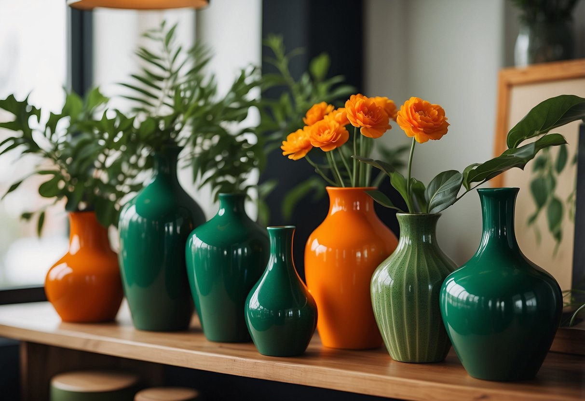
What would you say the width of the tall dark green vase seen at (500, 300) is, in metres? 0.18 meters
Looking at the picture, what's the actual width of the light green ribbed vase seen at (412, 293), in metres? 0.11 meters
What's the distance to the tall dark green vase seen at (500, 300) from the camera position, in metres? 1.40 meters
What is the true length of the light green ribbed vase seen at (412, 293), not its size in pixels, in metres? 0.23 meters
What is the depth value of the light green ribbed vase seen at (412, 293), in metres? 1.50 meters
How far from the small orange vase seen at (346, 268) is the tall dark green vase seen at (500, 300), in metres? 0.30 meters
Can you tell how far the small orange vase seen at (346, 268) is from the camera, in metres? 1.61 meters
